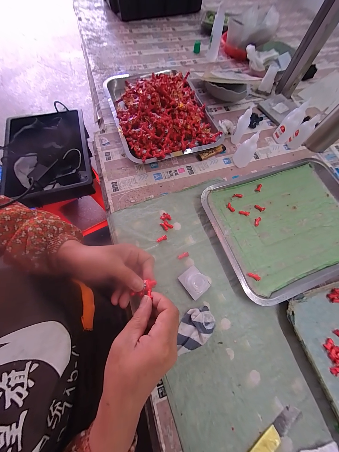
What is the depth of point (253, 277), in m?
0.304
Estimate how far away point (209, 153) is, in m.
0.407
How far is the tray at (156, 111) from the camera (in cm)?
43.0
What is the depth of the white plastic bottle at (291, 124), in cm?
41.4
